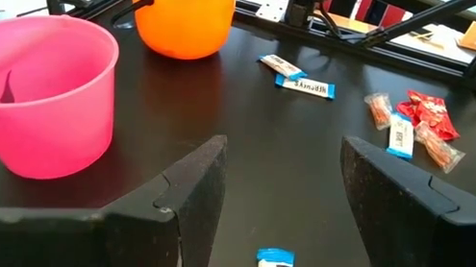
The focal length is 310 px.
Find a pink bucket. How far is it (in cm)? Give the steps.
Location: (26, 68)
Edges: (26, 17), (26, 177)
Apparent size = 177 - 17 = 160 px
Physical size ~ 16.5 cm
Depth = focal length * physical size / apparent size = 310 * 16.5 / 160 = 32.0 cm
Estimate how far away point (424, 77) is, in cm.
59.1
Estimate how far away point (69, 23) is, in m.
0.337
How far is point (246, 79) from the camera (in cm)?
49.9
